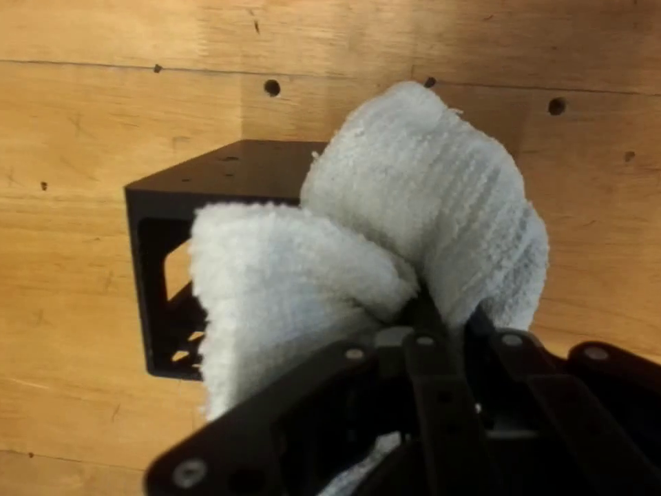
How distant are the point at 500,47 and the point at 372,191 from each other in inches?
6.12

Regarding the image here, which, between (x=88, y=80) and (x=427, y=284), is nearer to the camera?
(x=427, y=284)

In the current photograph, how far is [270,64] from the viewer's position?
0.289m

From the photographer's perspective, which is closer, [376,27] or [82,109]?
[376,27]

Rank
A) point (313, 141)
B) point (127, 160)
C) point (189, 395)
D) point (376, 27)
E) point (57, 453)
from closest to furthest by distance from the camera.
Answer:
point (376, 27) < point (313, 141) < point (127, 160) < point (189, 395) < point (57, 453)

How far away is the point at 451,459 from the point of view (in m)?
0.078

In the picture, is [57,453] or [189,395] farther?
[57,453]

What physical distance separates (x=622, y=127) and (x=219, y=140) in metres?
0.228

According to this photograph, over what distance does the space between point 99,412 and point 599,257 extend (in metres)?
0.371

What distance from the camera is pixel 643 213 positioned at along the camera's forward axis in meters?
0.280

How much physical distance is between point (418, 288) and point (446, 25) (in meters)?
0.176

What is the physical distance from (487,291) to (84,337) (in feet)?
1.066

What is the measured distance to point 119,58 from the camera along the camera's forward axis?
0.302m

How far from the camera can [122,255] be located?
1.133ft

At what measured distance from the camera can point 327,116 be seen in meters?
0.293

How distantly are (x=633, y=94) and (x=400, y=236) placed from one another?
0.189 m

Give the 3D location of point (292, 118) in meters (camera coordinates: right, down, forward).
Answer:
(-0.022, -0.075, 0.296)

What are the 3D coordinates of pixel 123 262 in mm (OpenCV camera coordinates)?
(-140, 10, 347)

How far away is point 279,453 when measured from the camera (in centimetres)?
9.2

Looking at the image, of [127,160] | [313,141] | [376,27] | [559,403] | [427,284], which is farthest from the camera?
[127,160]

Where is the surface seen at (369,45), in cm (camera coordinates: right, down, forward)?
(2.1, -11.1, 27.7)

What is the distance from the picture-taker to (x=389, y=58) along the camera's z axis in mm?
277

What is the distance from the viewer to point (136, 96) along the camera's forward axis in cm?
30.8
